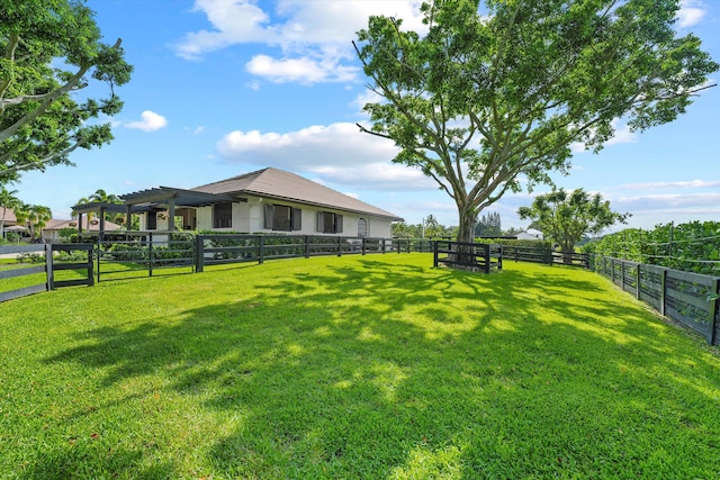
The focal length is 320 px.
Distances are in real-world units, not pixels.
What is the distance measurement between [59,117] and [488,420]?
78.0 ft

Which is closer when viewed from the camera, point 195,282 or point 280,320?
point 280,320

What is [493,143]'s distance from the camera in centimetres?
1309

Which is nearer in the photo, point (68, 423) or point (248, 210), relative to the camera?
point (68, 423)

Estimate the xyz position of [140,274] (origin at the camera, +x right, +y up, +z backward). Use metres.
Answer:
(-6.44, -1.02, -9.27)

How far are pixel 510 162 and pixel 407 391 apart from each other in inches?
599

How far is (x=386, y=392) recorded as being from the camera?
9.45ft

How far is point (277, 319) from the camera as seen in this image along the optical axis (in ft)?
16.4

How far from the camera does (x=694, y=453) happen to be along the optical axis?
2184 millimetres

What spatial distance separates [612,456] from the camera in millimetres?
2143

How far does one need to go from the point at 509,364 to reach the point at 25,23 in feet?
51.5

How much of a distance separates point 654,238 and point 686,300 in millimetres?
3354

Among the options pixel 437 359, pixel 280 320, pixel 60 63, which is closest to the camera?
pixel 437 359

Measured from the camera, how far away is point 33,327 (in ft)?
14.6

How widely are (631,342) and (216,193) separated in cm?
1485

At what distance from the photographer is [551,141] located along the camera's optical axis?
15.2 m

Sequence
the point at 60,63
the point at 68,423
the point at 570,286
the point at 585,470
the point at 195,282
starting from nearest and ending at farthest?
the point at 585,470 → the point at 68,423 → the point at 195,282 → the point at 570,286 → the point at 60,63

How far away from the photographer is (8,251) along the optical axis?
18.9 feet

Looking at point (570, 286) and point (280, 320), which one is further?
point (570, 286)

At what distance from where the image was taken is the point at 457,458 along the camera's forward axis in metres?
2.10

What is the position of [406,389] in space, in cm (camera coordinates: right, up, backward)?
(43, -139, -295)

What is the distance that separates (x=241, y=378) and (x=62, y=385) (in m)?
1.60

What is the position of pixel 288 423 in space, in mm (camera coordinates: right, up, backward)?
(-545, -1399, -2418)
